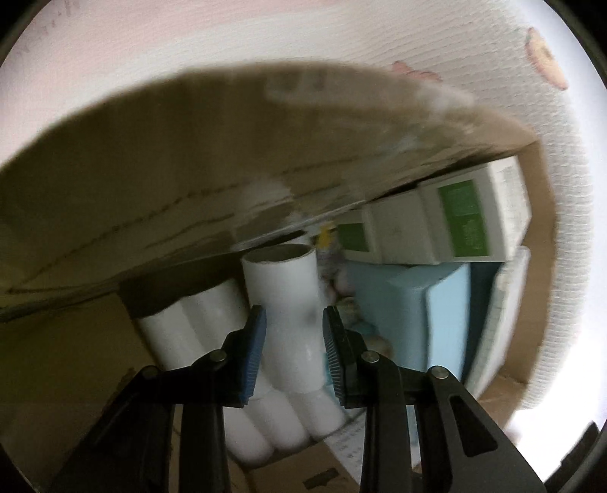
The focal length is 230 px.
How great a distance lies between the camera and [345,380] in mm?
74

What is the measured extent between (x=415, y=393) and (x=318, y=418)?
21.6cm

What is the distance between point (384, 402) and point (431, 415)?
0.019m

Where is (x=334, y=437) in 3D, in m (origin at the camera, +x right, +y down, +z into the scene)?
(0.045, 0.237, 0.228)

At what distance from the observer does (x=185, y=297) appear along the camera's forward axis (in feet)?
0.547

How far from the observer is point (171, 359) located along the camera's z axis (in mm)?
156

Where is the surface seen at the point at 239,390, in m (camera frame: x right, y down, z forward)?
(-0.021, 0.047, 0.068)

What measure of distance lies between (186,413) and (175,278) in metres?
0.135

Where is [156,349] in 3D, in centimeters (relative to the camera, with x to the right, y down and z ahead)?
(-11.7, 7.9, 15.3)

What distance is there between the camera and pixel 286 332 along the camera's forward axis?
0.438ft

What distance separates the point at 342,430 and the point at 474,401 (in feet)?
0.829

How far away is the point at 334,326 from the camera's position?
108 millimetres

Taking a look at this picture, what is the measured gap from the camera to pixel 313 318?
13.9cm

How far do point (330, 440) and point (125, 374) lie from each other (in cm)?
25.0

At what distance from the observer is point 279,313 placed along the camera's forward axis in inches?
5.15

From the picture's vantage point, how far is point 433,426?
0.160 feet

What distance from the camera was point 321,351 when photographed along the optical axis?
0.479ft
